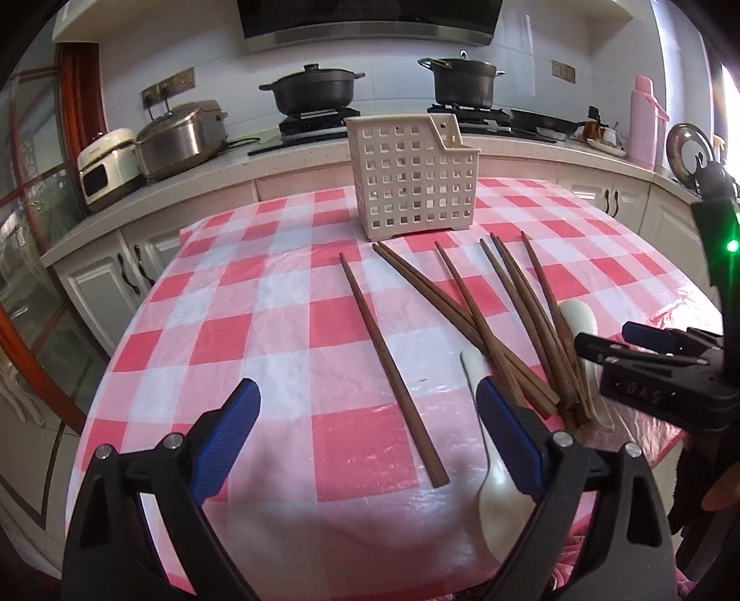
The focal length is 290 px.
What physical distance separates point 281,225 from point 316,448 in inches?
13.69

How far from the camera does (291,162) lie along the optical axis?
0.47m

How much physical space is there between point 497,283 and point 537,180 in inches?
20.00

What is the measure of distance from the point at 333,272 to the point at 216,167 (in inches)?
17.10

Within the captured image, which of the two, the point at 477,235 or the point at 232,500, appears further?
the point at 477,235

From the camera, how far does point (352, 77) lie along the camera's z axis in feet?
1.96

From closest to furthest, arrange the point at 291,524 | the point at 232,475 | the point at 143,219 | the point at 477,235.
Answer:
the point at 291,524 → the point at 232,475 → the point at 477,235 → the point at 143,219

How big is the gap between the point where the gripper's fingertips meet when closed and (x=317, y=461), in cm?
6.5

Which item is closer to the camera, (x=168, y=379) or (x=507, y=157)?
(x=168, y=379)

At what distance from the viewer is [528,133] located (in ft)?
2.14

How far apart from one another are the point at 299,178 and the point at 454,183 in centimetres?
33.1

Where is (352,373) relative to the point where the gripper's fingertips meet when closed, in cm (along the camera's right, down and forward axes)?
(-1.1, 1.3, 6.4)

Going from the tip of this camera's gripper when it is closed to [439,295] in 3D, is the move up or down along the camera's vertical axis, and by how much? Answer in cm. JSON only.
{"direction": "up", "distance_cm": 4.3}

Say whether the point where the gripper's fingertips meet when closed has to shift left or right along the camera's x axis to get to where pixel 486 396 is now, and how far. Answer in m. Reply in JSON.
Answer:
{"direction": "right", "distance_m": 0.047}

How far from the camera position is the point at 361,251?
32.2 cm

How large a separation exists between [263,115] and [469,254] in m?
1.00

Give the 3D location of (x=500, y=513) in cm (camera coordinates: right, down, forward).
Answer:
(6.6, 10.6, 10.4)

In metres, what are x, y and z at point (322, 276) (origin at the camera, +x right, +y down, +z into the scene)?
(-0.048, -0.029, 0.291)

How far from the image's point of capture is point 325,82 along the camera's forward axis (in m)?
0.55

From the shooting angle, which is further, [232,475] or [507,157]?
[507,157]

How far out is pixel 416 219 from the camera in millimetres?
332

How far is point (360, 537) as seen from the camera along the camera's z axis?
0.11m

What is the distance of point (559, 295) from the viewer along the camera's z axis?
235mm

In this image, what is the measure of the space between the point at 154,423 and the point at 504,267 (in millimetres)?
357

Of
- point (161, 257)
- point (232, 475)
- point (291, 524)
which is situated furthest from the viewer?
point (161, 257)

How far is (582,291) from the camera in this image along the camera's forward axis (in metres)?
0.24

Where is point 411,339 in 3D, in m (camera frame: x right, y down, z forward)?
(0.032, 0.027, 0.213)
